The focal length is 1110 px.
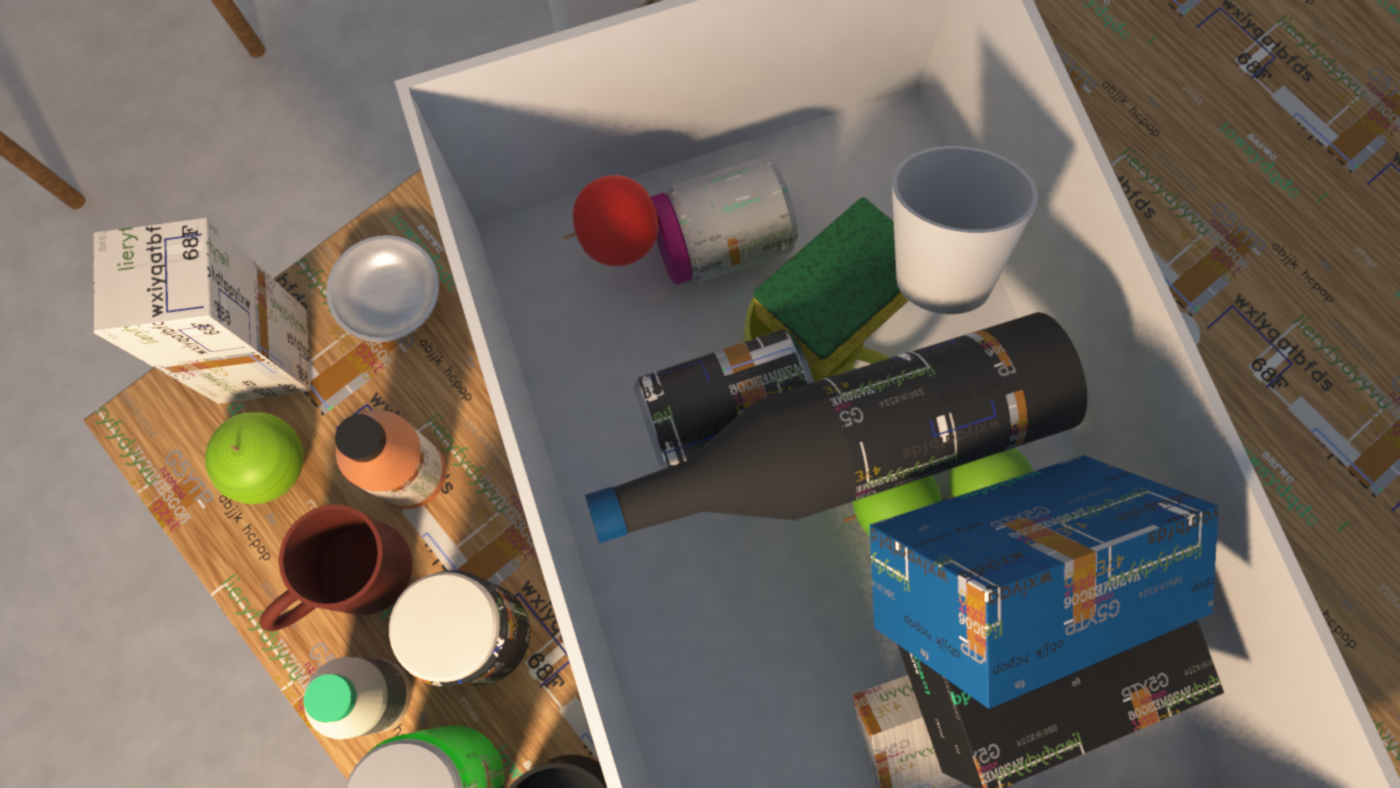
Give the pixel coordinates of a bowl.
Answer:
(383, 288)

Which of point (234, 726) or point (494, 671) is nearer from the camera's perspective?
point (494, 671)

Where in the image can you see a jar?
(725,221)

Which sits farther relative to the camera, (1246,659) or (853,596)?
(853,596)

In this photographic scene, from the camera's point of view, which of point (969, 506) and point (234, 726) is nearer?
point (969, 506)

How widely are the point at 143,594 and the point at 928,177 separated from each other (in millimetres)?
1405

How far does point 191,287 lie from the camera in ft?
2.281

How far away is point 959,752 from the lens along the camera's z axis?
65.4 cm

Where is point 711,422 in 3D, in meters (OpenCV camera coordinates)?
(0.007, 0.018, 0.697)

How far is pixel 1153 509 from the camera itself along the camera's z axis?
0.609 meters

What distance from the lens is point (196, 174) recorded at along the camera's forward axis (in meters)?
1.800

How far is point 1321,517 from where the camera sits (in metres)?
0.845

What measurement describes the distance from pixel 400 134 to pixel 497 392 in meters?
1.304

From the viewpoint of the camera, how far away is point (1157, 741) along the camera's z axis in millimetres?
801

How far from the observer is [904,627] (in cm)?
61.4

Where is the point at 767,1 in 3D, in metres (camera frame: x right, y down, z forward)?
(0.045, -0.260, 0.734)

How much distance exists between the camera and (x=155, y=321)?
0.690 meters

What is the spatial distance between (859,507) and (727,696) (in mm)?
169

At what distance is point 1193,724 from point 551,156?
2.067ft
